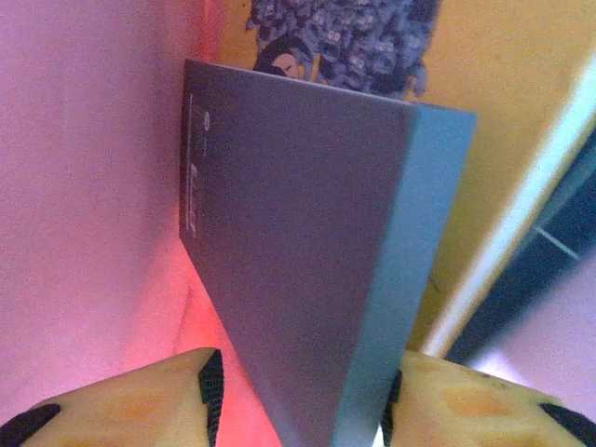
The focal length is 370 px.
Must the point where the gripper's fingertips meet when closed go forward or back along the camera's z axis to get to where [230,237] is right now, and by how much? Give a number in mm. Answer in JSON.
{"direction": "forward", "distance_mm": 26}

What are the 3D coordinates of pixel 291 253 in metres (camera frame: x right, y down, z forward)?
(-0.001, 0.006, 0.085)

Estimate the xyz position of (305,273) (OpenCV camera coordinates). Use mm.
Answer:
(2, 10, 80)

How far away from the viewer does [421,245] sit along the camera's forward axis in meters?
0.063

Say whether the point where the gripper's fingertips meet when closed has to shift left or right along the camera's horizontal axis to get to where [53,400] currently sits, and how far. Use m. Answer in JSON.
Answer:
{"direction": "left", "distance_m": 0.045}

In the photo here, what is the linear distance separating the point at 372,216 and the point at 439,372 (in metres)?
0.038

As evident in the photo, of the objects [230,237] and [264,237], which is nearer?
[264,237]

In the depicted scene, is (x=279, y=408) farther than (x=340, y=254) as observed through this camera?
Yes

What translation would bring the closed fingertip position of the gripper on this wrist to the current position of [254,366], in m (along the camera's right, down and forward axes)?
(-0.014, 0.007, 0.017)

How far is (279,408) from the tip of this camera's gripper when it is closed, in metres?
0.015

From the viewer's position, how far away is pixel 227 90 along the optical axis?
11.3 cm

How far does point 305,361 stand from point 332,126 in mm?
52

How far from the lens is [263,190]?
9.6cm

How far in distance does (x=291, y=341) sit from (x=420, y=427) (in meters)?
0.034

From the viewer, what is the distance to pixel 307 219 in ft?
0.256

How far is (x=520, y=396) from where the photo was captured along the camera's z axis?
0.215 feet

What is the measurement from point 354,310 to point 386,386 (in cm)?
2.2

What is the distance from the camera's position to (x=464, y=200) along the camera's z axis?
0.235ft

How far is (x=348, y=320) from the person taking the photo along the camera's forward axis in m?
0.069

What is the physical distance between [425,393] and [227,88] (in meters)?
0.097

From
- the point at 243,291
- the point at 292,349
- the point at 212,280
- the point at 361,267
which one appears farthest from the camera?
the point at 212,280

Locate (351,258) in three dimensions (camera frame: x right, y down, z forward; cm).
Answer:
(1.0, 0.6, 6.7)

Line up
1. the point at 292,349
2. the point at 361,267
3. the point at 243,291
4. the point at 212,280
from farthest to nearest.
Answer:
1. the point at 212,280
2. the point at 243,291
3. the point at 292,349
4. the point at 361,267

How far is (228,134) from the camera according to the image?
0.377 feet

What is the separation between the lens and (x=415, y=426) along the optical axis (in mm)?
69
